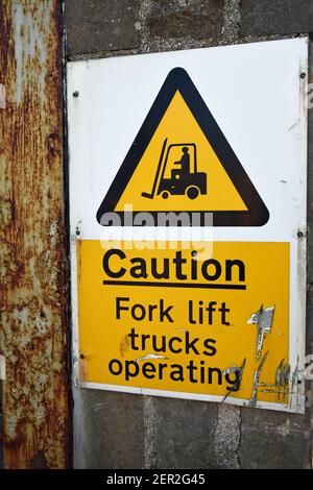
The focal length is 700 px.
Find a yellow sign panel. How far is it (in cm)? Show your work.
Pixel: (186, 317)
Edge pixels: (79, 304), (288, 329)
Size in the image = sqrt((288 - 79)^2 + (329 - 304)^2) = 210 px
Real size: about 24.3 cm
Distance from the camera = focal length * real size / size in the image = 700 * 24.3 / 210 = 81.0 cm
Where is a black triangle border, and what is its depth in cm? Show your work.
Pixel: (214, 140)
Edge pixels: (147, 117), (262, 225)
Size in the image = sqrt((262 - 147)^2 + (225 - 117)^2) = 158 px
Real size: about 17.9 cm
Distance from the camera = focal length * real size / size in the image = 700 * 17.9 / 158 = 79.3 cm
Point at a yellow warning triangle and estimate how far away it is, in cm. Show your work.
Pixel: (183, 164)
Edge pixels: (145, 120), (241, 224)
Size in the image = sqrt((241 - 145)^2 + (224 - 120)^2) = 142 px
Real size: about 16.2 cm
Distance from the camera = focal length * real size / size in the image = 700 * 16.2 / 142 = 79.9 cm
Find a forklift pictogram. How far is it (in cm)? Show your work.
Pixel: (178, 174)
Edge pixels: (167, 198), (189, 143)
Size in the image = sqrt((189 - 167)^2 + (198 - 143)^2) = 59 px
Real size: about 6.8 cm
Distance from the camera = focal length * real size / size in the image = 700 * 6.8 / 59 = 80.7 cm
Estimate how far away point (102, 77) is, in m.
0.823
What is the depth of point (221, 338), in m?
0.795
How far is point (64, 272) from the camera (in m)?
0.852
